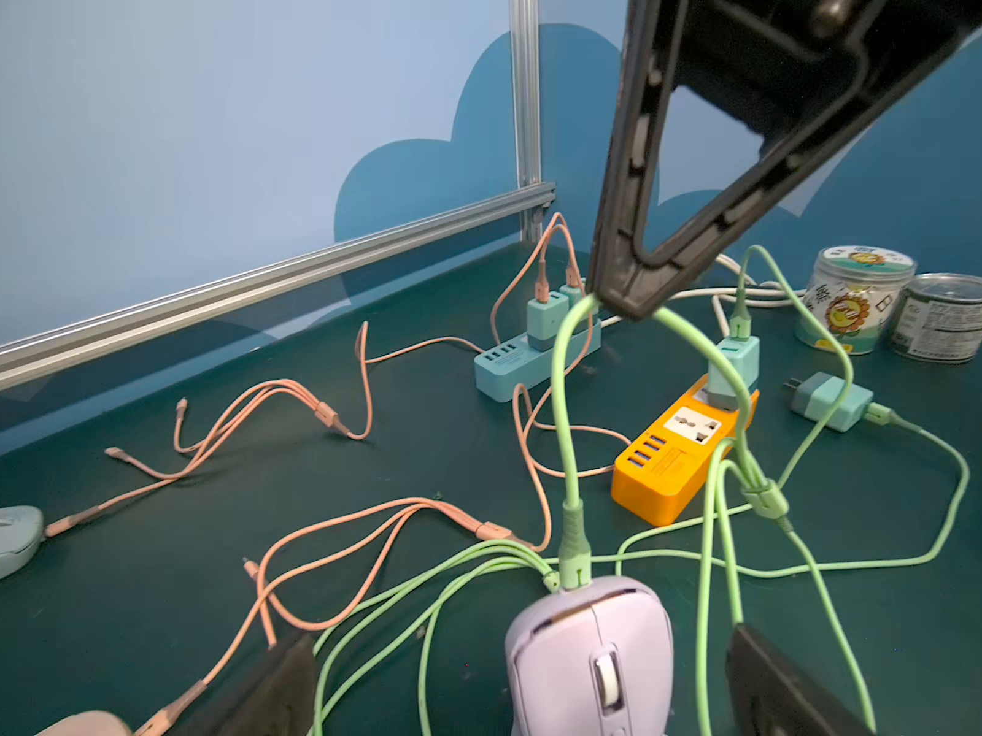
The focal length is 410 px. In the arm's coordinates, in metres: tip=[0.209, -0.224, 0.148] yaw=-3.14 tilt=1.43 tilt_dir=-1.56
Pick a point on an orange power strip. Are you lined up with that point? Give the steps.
Orange power strip: pixel (660, 468)
Spot straight below the gripper: (526, 690)
Gap right in the image ~ 0.091 m
Gap up in the image ~ 0.159 m
Image right, in the arm's axes = (cos(yaw), sin(yaw)) = (cos(-3.14), sin(-3.14)) = (-1.000, -0.002)
Image up, in the arm's axes = (-sin(yaw), cos(yaw)) = (0.002, -1.000)
Move = gap right * image right + gap up * image up = 0.091 * (-1.000, -0.002) + 0.159 * (0.002, -1.000) = (-0.091, -0.159) m
Target = tip + move = (0.209, -0.224) + (-0.091, -0.159) = (0.118, -0.383) m
Distance to move = sqrt((-0.091)**2 + (-0.159)**2) = 0.183 m
Lined up (within 0.02 m)? 0.183 >= 0.02, so no
